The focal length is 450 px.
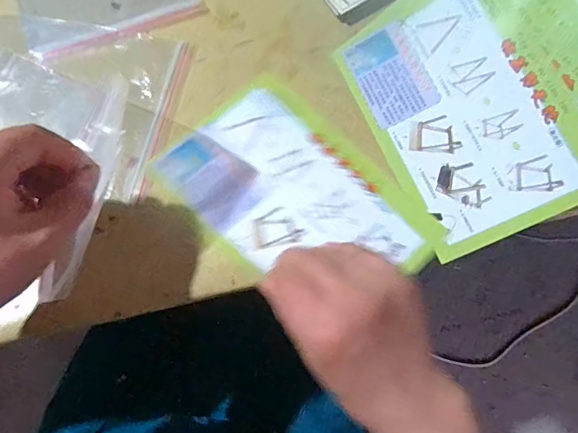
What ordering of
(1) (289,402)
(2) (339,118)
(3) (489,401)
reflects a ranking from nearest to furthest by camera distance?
(2) (339,118) < (1) (289,402) < (3) (489,401)

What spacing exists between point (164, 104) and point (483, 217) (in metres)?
0.280

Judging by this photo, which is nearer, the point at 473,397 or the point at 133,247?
the point at 133,247

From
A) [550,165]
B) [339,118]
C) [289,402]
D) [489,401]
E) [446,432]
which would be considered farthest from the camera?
[489,401]

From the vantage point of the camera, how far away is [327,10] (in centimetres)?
41.4

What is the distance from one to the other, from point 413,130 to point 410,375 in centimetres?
20.4

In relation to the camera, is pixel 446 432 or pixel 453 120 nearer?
pixel 446 432

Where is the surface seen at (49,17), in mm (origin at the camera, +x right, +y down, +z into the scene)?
(-217, -181, 407)

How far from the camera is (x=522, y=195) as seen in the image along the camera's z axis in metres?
0.344

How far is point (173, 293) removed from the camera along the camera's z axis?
0.340 m

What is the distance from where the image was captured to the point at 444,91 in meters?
0.372

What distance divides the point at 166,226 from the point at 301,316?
149mm

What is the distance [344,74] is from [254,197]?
0.457 ft

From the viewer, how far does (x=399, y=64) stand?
387mm

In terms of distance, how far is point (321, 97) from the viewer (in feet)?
1.279

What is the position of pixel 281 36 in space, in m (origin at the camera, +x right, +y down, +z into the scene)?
(-0.007, -0.166, 0.412)

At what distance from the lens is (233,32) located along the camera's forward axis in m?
0.410

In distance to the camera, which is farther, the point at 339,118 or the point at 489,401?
the point at 489,401

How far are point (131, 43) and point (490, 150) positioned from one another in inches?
12.78

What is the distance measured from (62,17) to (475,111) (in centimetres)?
37.1

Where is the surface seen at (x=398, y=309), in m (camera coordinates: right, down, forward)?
(0.064, 0.054, 0.260)

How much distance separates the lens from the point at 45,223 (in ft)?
0.853

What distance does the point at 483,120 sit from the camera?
359 mm
